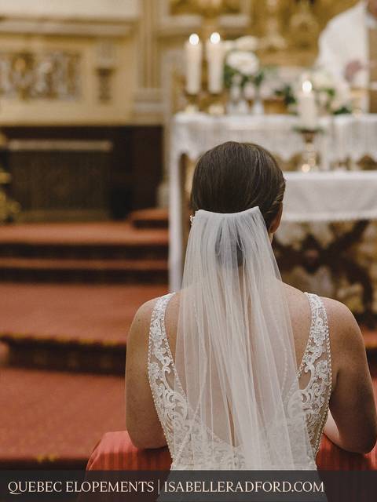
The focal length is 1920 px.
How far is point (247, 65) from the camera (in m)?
12.828
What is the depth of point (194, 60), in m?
12.102
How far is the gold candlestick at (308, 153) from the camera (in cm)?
1164.8
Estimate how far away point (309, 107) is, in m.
11.477
